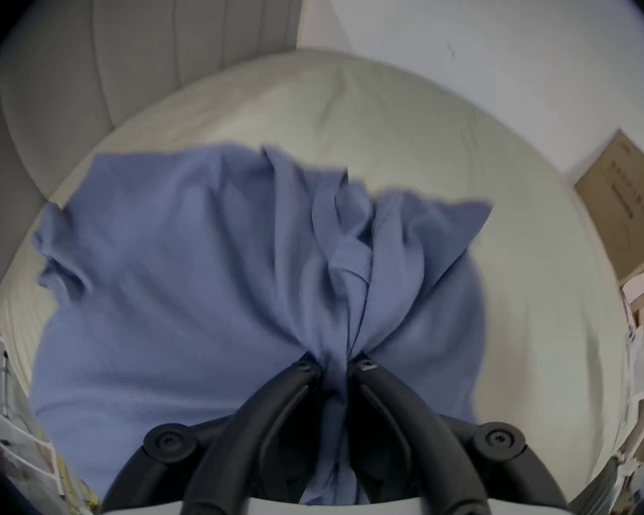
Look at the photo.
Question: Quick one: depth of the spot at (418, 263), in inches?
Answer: 5.5in.

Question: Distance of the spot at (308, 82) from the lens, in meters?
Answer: 0.305m.

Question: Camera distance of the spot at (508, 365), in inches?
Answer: 4.7in.

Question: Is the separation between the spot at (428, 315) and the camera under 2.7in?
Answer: No.

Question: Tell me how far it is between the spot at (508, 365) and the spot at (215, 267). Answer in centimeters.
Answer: 22.3cm.

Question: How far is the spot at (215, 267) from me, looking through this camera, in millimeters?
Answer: 122mm.

